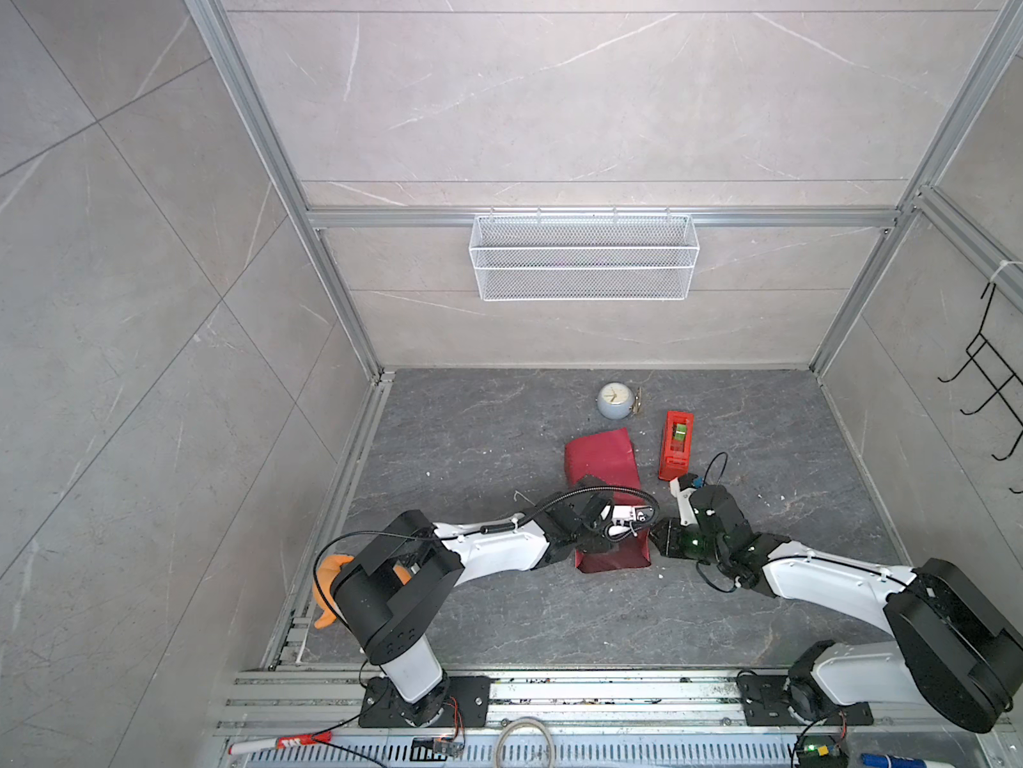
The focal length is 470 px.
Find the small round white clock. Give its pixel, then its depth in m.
(615, 400), 1.108 m
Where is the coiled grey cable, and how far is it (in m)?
(505, 722), 0.731 m
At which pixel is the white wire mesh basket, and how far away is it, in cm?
(504, 265), 95.2 cm
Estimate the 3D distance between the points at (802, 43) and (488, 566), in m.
0.906
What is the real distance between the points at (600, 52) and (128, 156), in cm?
66.0
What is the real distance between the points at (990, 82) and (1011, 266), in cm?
31.1
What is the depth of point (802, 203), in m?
0.932
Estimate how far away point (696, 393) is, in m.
1.179
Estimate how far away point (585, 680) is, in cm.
78.9
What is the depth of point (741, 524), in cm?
69.8
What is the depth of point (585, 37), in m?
0.716
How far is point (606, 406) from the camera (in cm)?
111.5
